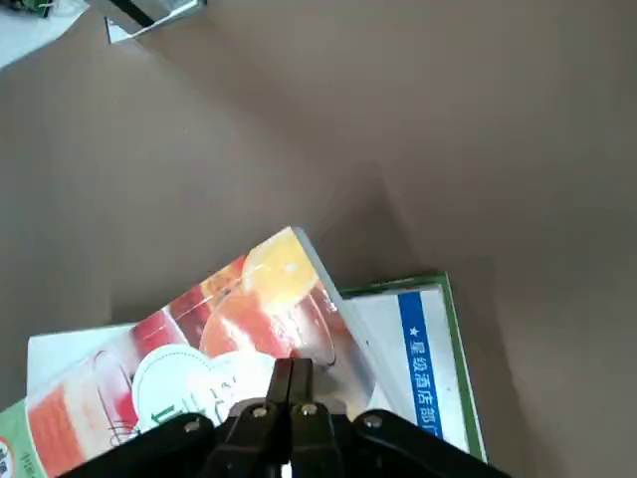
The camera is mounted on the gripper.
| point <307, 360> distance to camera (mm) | 145 |
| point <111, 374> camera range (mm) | 186 |
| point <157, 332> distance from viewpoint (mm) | 178 |
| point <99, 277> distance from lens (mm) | 274 |
